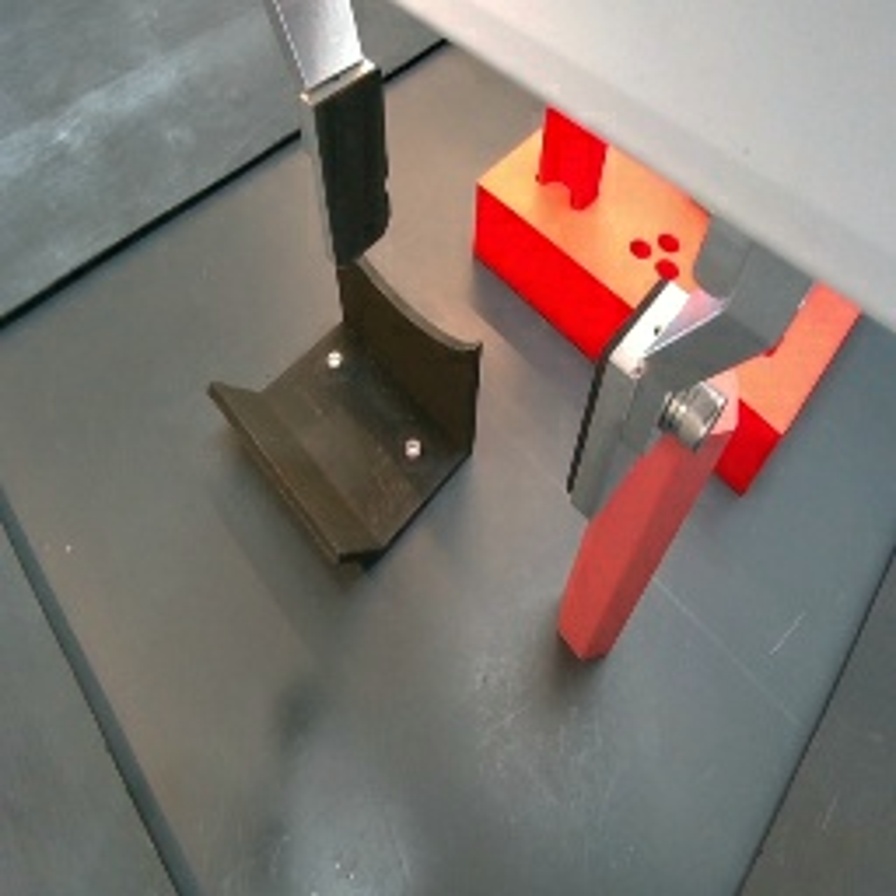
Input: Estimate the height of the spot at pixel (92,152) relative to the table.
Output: 1.6 inches
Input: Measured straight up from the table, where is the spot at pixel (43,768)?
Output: 1.2 inches
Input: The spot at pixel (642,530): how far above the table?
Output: 4.2 inches
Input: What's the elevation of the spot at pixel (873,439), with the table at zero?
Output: 0.0 inches
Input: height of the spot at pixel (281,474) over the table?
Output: 1.5 inches
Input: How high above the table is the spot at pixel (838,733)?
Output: 0.6 inches
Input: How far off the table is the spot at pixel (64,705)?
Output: 0.7 inches
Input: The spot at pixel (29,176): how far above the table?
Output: 1.7 inches
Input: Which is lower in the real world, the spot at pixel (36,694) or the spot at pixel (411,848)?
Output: the spot at pixel (411,848)
